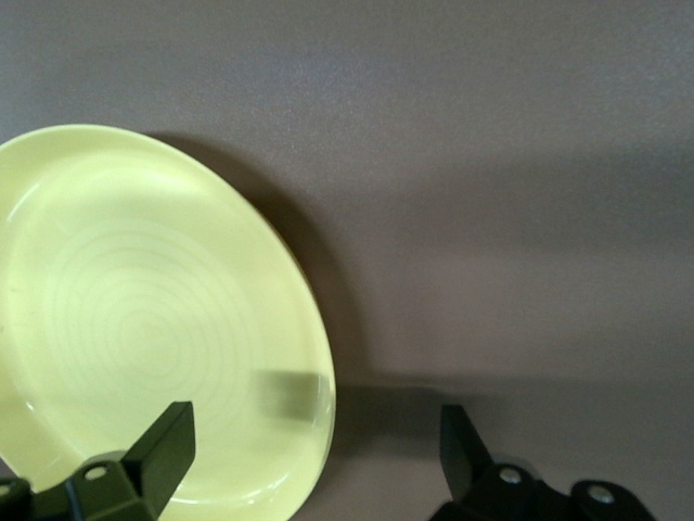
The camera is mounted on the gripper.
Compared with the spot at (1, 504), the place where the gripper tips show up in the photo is higher.
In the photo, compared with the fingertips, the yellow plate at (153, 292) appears higher.
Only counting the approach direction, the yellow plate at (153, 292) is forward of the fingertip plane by 14 millimetres.
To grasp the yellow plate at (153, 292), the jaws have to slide left.
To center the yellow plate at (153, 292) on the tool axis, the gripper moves 70 millimetres to the left and 46 millimetres up.
